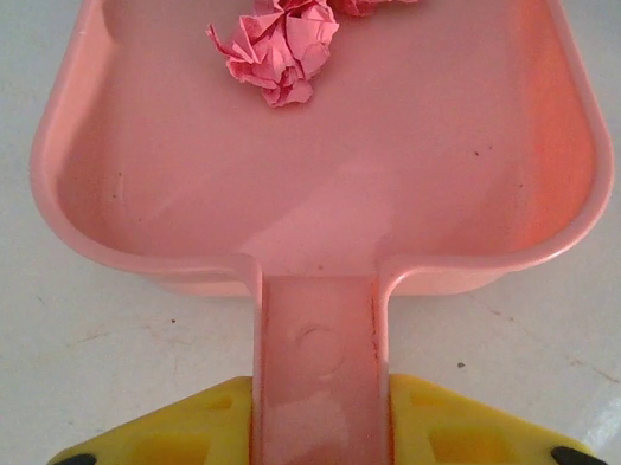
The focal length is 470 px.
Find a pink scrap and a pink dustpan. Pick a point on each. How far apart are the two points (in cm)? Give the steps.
Pink scrap: at (279, 46), depth ≈ 13.9 cm
Pink dustpan: at (445, 163), depth ≈ 14.2 cm
Offset across the image ≈ 6.1 cm
Depth offset = 14.2 − 13.9 = 0.3 cm
Total distance = √(offset across the image² + depth offset²) = √(6.1² + 0.3²) = 6.1 cm
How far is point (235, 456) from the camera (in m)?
0.07
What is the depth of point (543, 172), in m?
0.14
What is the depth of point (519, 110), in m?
0.15
